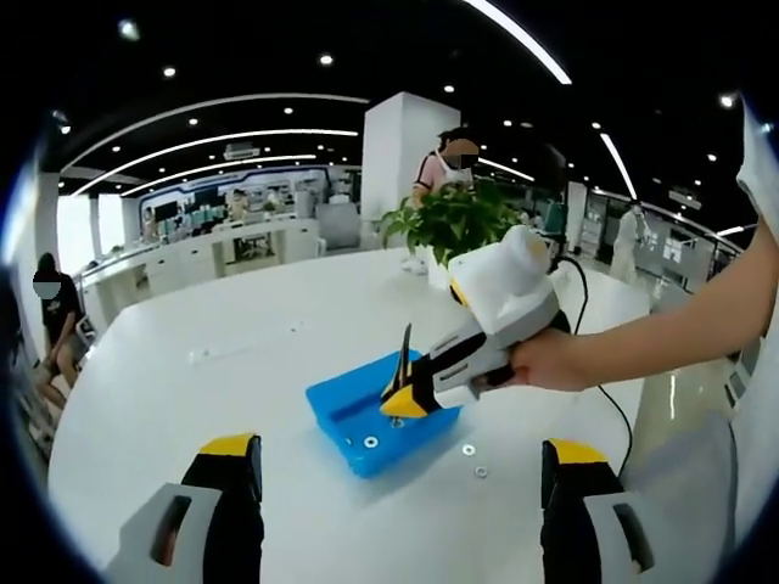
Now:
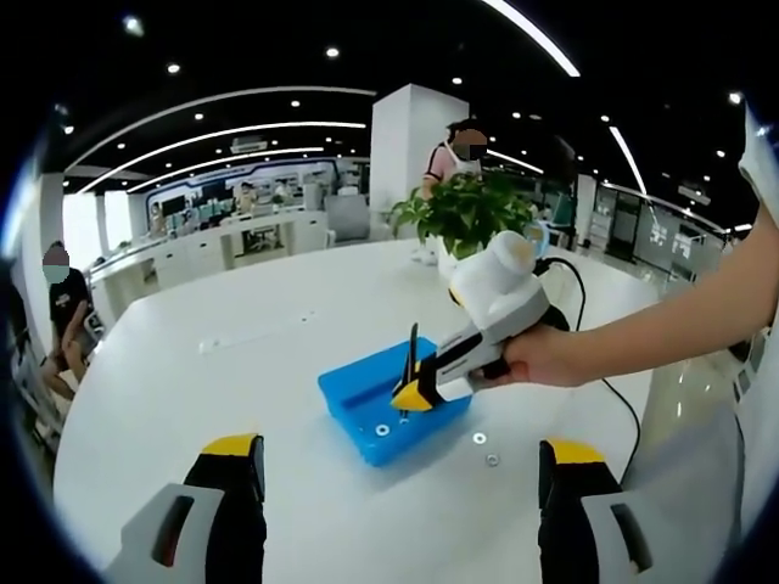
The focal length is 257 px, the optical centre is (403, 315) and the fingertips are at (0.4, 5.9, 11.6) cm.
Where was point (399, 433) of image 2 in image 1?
[388, 445]
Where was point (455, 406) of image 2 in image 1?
[446, 416]
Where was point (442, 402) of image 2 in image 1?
[438, 409]
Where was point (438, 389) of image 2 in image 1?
[436, 397]
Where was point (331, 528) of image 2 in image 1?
[322, 539]
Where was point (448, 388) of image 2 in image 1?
[447, 396]
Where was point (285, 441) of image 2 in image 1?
[275, 451]
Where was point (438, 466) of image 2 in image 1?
[427, 478]
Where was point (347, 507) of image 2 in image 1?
[337, 519]
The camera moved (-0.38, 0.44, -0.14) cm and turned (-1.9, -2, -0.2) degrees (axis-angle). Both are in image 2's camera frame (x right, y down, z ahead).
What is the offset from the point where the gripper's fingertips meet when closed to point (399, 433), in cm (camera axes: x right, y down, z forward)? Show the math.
Match in image 1: (388, 445)
Lens distortion: small
Corrected for the turn = (388, 445) rotated by (1.9, 2, 0.2) degrees = (397, 434)
Parallax in x = 397 - 399 = -2 px, too small to triangulate
Depth by eye ≈ 23.7 cm
Right of the camera ≈ -0.4 cm
Down from the camera ≈ 11.7 cm
Offset = (right, down, depth) - fingertips = (-0.4, 11.7, 23.7) - (0.4, 5.9, 11.6) = (-0.8, 5.8, 12.1) cm
If I closed now, would that point be between the fingertips? no
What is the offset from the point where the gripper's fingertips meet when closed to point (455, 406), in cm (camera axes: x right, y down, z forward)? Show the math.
Match in image 1: (446, 416)
Lens distortion: small
Corrected for the turn = (446, 416) rotated by (1.9, 2, 0.2) degrees = (454, 407)
Parallax in x = 454 - 455 = -1 px, too small to triangulate
Depth by eye ≈ 29.7 cm
Right of the camera ≈ 6.4 cm
Down from the camera ≈ 11.2 cm
Offset = (right, down, depth) - fingertips = (6.4, 11.2, 29.7) - (0.4, 5.9, 11.6) = (6.0, 5.3, 18.1) cm
If I closed now, would that point be between the fingertips? no
